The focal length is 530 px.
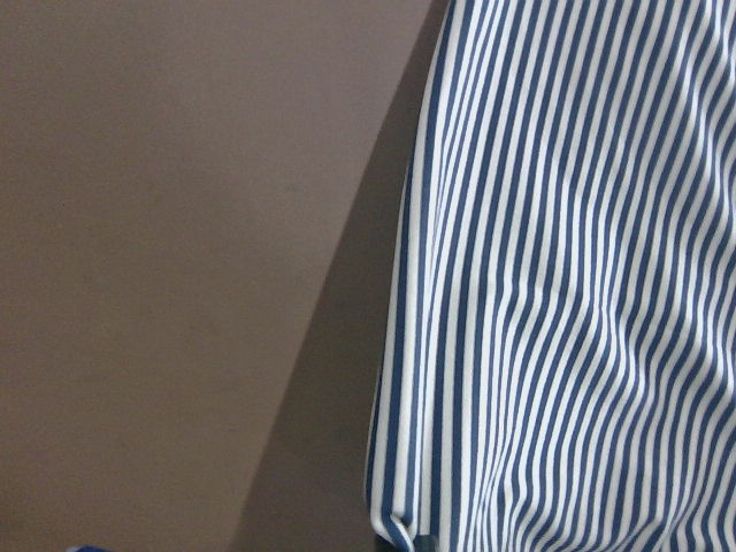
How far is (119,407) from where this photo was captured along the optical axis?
18.5 cm

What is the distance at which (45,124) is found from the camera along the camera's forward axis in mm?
175

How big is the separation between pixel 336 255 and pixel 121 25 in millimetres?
105

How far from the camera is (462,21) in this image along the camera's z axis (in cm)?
19.5

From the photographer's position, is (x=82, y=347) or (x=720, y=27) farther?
(x=720, y=27)

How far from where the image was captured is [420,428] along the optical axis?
6.83 inches

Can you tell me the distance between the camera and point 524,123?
20.4 centimetres

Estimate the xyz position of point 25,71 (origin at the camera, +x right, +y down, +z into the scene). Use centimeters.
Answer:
(-11.2, -6.8, 17.3)

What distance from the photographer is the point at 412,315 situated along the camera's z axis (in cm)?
17.5

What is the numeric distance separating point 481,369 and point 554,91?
110 mm

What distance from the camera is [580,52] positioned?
20.6 cm

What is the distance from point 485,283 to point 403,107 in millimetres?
71

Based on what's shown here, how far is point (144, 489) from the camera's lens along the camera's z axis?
18.8 cm

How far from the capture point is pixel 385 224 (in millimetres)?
197

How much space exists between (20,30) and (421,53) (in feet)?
0.441

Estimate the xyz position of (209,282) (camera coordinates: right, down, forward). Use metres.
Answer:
(-0.056, 0.001, 0.188)

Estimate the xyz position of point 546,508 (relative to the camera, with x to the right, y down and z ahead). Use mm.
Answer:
(68, 88, 205)

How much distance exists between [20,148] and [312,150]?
9.6 cm

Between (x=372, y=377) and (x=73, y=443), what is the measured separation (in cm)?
10.6

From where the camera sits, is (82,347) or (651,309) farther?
(651,309)
